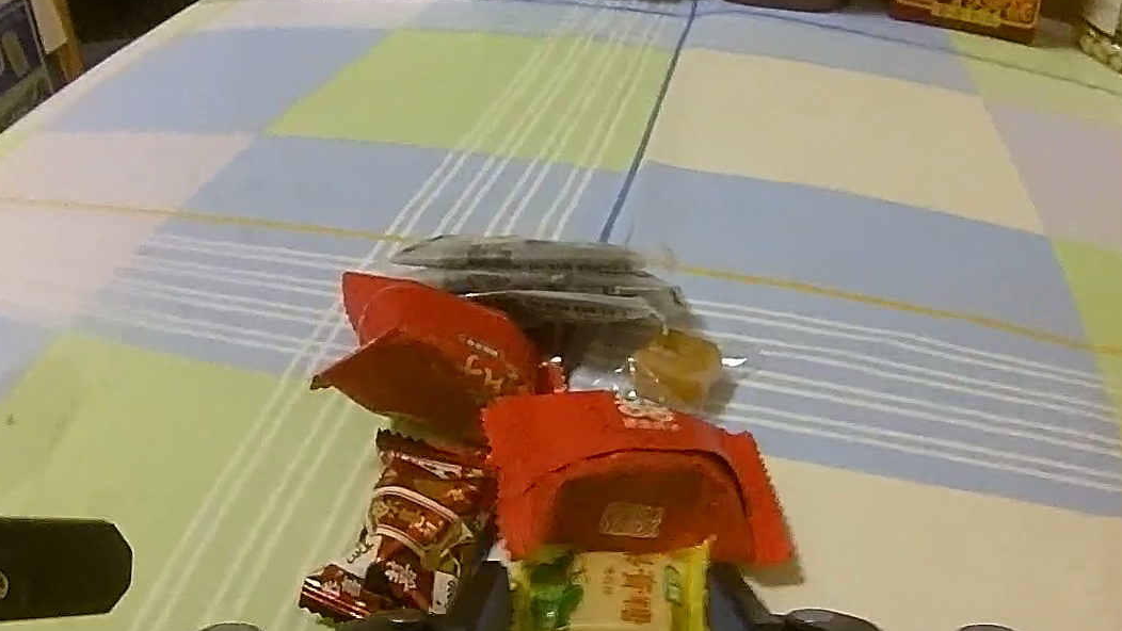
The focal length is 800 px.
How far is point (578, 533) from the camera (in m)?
0.169
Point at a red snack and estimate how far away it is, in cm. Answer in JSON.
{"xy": [598, 469], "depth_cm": 16.6}
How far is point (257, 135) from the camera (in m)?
0.341
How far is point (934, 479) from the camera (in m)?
0.196
